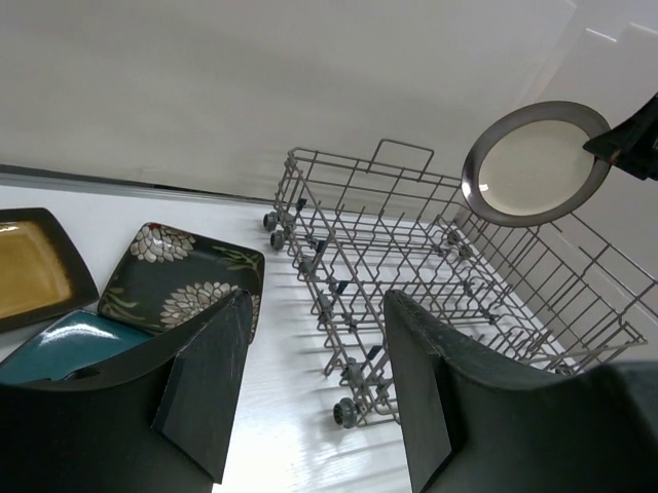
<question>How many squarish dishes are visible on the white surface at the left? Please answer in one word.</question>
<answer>Three</answer>
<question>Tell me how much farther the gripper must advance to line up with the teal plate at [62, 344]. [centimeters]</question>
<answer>10.5 centimetres.</answer>
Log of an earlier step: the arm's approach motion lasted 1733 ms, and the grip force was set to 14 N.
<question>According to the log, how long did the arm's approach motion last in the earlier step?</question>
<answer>The arm's approach motion lasted 1733 ms.</answer>
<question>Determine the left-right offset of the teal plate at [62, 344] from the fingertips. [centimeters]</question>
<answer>27.4 centimetres to the left.</answer>
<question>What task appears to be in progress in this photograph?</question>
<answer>Loading plates into a dish rack</answer>
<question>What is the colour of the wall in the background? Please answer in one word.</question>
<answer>Grey</answer>
